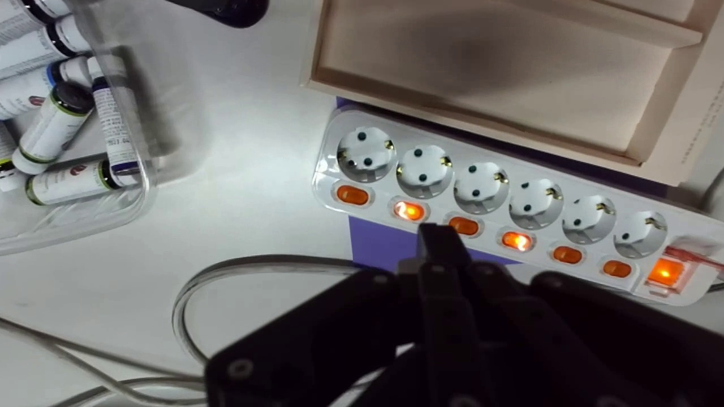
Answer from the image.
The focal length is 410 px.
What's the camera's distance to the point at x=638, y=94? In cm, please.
30.2 cm
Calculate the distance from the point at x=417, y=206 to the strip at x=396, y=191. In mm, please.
19 mm
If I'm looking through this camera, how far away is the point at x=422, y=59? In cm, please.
29.0 cm
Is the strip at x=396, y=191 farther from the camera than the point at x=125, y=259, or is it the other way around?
The point at x=125, y=259
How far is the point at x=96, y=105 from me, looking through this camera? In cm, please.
27.5 cm
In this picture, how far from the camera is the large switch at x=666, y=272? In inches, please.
12.6 in
